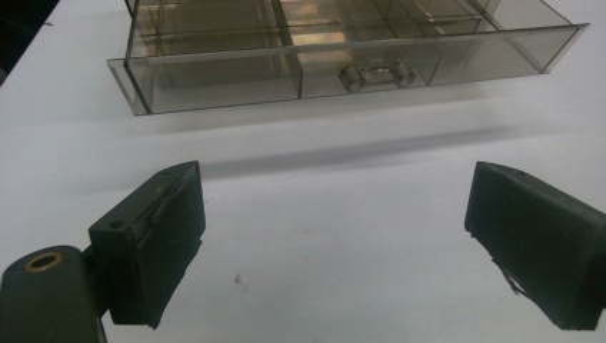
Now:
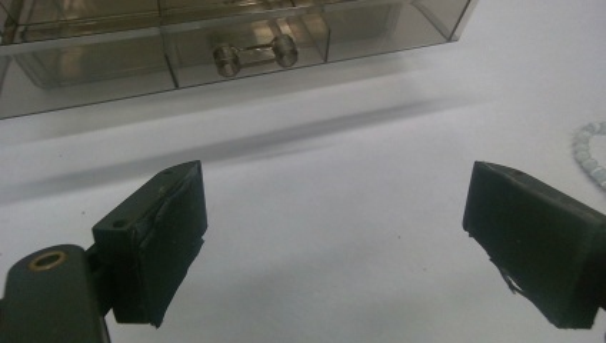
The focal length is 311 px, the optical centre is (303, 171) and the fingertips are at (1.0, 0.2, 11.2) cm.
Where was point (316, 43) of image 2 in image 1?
[418, 68]
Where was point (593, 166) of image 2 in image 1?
out of view
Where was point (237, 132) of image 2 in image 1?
[335, 141]
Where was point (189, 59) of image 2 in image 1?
[317, 75]
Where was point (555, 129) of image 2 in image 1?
out of view
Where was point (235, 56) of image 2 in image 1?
[360, 75]
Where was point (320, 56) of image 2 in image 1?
[423, 79]
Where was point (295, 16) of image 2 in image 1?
[411, 45]
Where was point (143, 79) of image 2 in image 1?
[272, 89]
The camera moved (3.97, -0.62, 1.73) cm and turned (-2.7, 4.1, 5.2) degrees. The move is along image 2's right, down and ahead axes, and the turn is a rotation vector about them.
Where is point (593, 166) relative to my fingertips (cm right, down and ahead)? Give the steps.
Same point in image 1: out of view, so can't triangulate
Estimated depth ≈ 15.7 cm
Right of the camera ≈ 14.8 cm
Down from the camera ≈ -0.3 cm
From the fingertips = (right, down, depth) - fingertips = (14.8, -0.3, 15.7) - (1.0, 0.2, 11.2) = (13.8, -0.5, 4.5) cm
Between the fingers? no
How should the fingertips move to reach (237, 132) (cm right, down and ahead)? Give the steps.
Same point in image 1: (335, 141)
Lens distortion: small
Without the rotation = (335, 141) rotated by (2.7, -4.1, -5.2) degrees = (309, 125)
Parallax in x = 309 - 237 = 72 px
Pixels from centre = 309 - 303 = 6 px
Depth = (focal length · move right - pixels from centre · move ahead) / parallax = (311 · 3.97 - 6 · 1.73) / 72 = (1234.67 - 10.38) / 72 = 1224.29 / 72 = 17.0 cm
Right of the camera = (x - centre x) · depth / focal length = (237 - 303) · 17.0 / 311 = -3.6 cm
Down from the camera = (y - centre y) · depth / focal length = (132 - 171) · 17.0 / 311 = -2.1 cm
From the fingertips = (right, down, depth) - fingertips = (-3.6, -2.1, 17.0) - (1.0, 0.2, 11.2) = (-4.6, -2.3, 5.8) cm
Between the fingers? no
